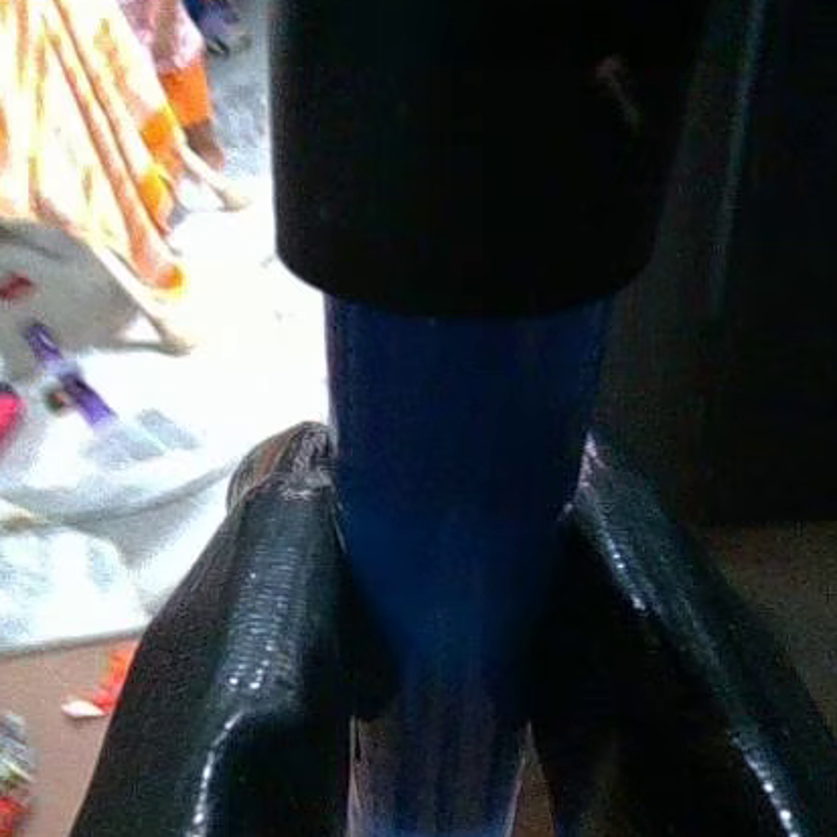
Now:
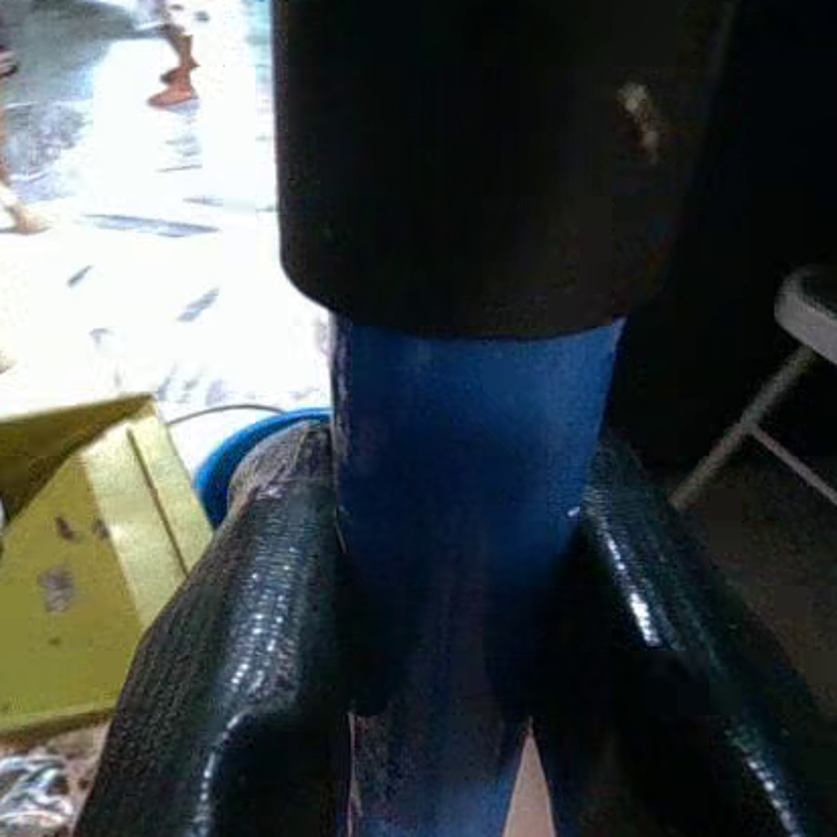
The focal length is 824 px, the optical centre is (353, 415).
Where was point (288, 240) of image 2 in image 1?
on the gripper
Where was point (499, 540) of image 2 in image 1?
on the gripper
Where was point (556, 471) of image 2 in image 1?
on the gripper
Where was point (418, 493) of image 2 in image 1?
on the gripper
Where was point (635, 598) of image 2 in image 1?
on the gripper
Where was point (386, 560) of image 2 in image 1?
on the gripper
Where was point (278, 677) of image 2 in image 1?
on the gripper
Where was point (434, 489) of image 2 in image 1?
on the gripper
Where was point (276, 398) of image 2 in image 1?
hidden
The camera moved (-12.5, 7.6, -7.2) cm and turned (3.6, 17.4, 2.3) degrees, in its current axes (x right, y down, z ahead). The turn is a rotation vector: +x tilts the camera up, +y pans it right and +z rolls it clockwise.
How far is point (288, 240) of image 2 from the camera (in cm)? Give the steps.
In image 1: it moves with the camera, so can't triangulate
Estimated depth: about 6.2 cm
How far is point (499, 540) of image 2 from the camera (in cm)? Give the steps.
In image 1: it moves with the camera, so can't triangulate
Estimated depth: about 6.4 cm
